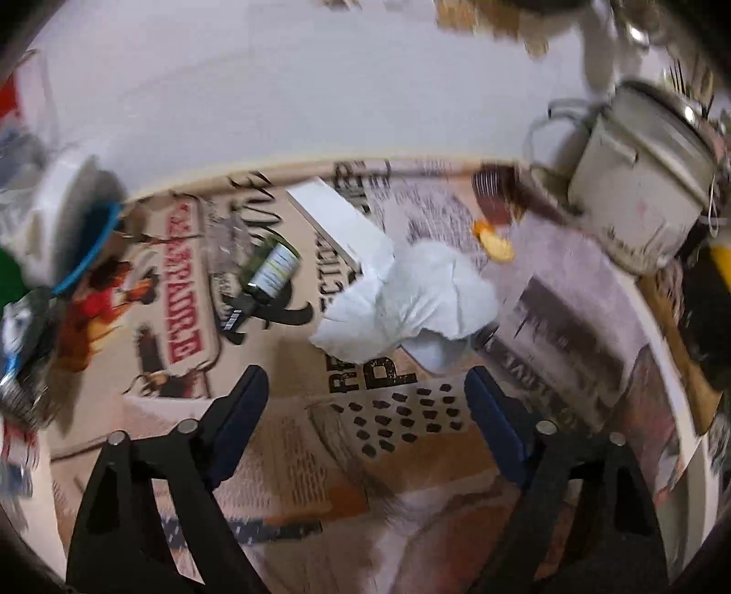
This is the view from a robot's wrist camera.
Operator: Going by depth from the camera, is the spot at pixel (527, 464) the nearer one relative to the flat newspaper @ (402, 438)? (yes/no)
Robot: yes
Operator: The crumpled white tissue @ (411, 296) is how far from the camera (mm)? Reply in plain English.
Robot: In this image, the depth of the crumpled white tissue @ (411, 296) is roughly 187 mm.
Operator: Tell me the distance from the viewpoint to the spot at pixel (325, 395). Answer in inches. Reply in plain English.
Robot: The spot at pixel (325, 395) has a depth from the camera of 8.1 in.
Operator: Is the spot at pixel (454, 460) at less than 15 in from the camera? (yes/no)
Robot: yes
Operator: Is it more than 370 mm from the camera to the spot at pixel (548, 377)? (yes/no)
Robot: no
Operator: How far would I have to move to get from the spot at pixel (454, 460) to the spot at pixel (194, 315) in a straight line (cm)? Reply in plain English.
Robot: The real-world distance between the spot at pixel (454, 460) and the spot at pixel (194, 315) is approximately 26.4 cm.
